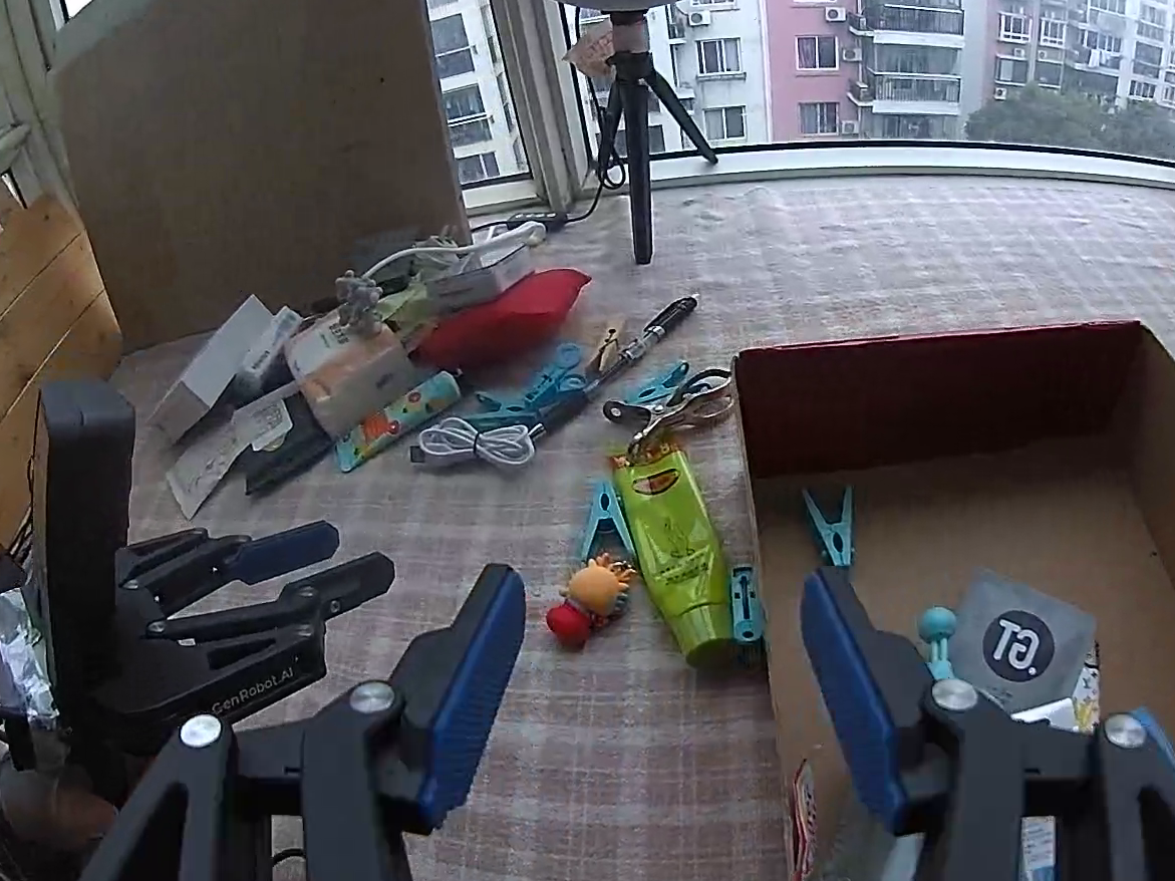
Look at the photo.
Which way would a fan aimed from the blue clip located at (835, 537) at the grey packet located at (1018, 641) push the air, right or left as seen by the camera?

right

After spinning the image a full circle, would the grey packet located at (1018, 641) lie left or right of centre?

right

If the photo were rotated 360 degrees, which side would the blue clip end up on, left or right?

right

